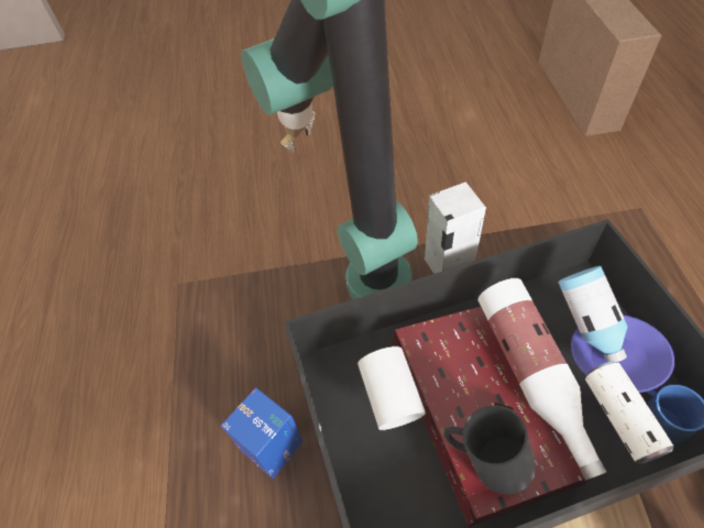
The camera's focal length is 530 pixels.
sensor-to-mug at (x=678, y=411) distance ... 83 centimetres
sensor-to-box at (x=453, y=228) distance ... 90 centimetres
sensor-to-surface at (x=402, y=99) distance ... 237 centimetres
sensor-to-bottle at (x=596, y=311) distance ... 81 centimetres
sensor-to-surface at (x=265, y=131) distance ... 231 centimetres
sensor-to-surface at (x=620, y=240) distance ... 92 centimetres
